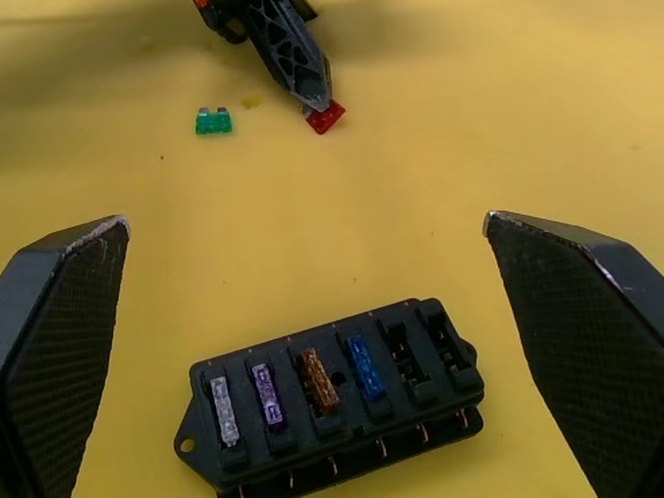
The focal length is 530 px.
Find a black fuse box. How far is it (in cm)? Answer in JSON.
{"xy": [397, 390], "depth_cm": 16.7}
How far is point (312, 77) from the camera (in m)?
0.272
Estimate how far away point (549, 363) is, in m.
0.084
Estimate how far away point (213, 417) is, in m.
0.161
